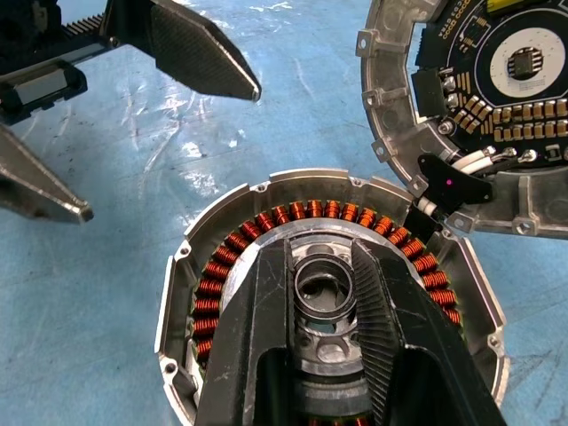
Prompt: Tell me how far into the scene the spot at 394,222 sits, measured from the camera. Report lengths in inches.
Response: About 4.9 in.

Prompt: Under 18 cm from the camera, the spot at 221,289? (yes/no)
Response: Yes.

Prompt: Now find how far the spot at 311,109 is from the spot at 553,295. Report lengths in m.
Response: About 0.155 m.

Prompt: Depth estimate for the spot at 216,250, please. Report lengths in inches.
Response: About 4.5 in.

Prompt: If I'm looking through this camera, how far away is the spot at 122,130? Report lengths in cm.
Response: About 20.9 cm.

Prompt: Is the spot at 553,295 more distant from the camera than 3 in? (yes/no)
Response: Yes.

